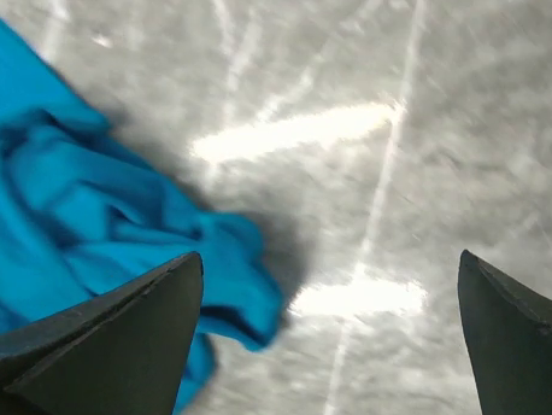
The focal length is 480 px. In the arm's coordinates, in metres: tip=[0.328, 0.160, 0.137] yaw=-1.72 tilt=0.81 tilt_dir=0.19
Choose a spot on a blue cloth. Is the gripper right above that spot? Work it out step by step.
Blue cloth: pixel (60, 215)
Going straight down, the gripper lands at: (412, 214)
Offset right in the image ≈ -0.187 m
Offset up in the image ≈ -0.001 m
Image right, in the arm's axes = (cos(yaw), sin(yaw)) = (cos(-1.72), sin(-1.72)) = (-0.149, -0.989)
Image up, in the arm's axes = (-sin(yaw), cos(yaw)) = (0.989, -0.149)
Move = offset right * image right + offset up * image up = -0.187 * (-0.149, -0.989) + (-0.001) * (0.989, -0.149) = (0.027, 0.185) m
New position = tip + move = (0.328, 0.160) + (0.027, 0.185) = (0.355, 0.345) m
Length of the move = sqrt(0.027^2 + 0.185^2) = 0.187 m
Lined up (within 0.02 m)? 0.187 >= 0.02, so no
